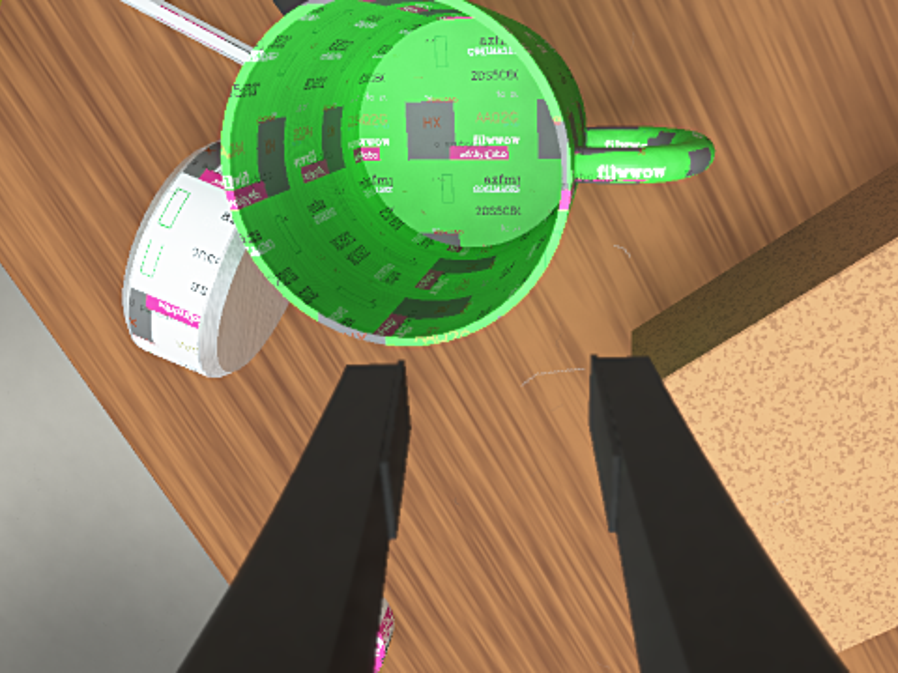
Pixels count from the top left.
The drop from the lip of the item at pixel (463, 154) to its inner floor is 10.8 cm.
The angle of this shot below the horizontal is 67°.
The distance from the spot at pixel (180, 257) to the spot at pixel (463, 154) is 11.3 cm.
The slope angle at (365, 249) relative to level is 89°.
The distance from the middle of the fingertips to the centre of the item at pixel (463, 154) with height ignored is 4.6 cm.
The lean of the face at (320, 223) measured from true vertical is 1°.
